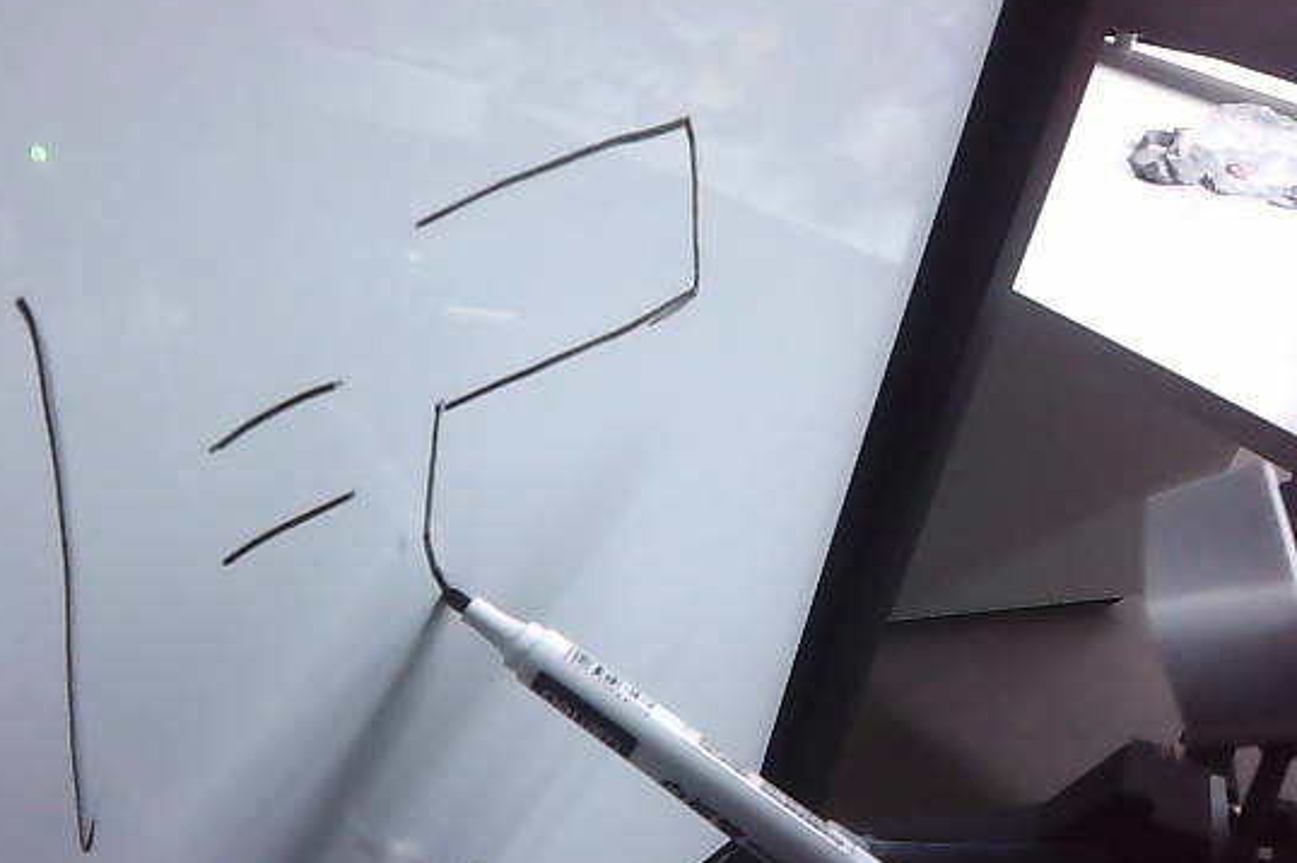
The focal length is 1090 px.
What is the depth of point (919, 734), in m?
1.47
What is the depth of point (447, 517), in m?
0.26
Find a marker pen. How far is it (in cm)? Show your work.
Pixel: (731, 796)
Opposite edges: (655, 779), (689, 729)
Size in the image = sqrt((689 - 655)**2 + (779 - 729)**2) = 60 px
Actual size ~ 1.4 cm
Depth = focal length * actual size / size in the image = 1090 * 1.4 / 60 = 25.4 cm
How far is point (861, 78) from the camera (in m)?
0.28
